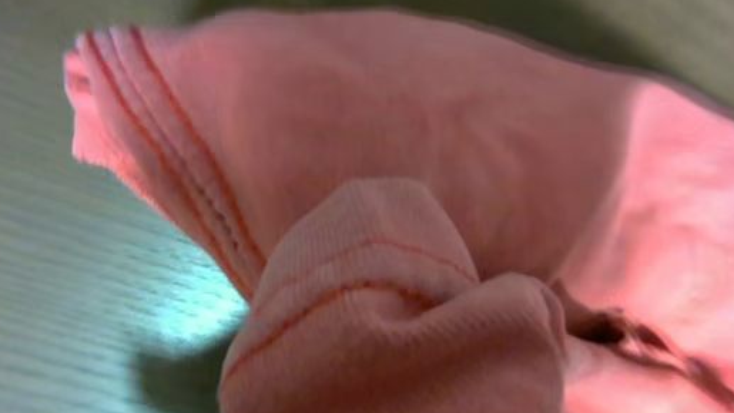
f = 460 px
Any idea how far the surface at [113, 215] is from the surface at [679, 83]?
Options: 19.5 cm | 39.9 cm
19.5 cm

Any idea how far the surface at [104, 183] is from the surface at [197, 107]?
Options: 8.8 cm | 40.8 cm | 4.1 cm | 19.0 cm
4.1 cm

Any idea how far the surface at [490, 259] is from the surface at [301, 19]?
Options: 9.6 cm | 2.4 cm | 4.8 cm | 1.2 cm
9.6 cm

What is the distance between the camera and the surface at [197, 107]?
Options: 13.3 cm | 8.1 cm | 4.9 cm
13.3 cm

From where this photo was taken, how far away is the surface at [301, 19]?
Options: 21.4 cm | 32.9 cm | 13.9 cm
13.9 cm

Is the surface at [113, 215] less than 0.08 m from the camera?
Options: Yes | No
No

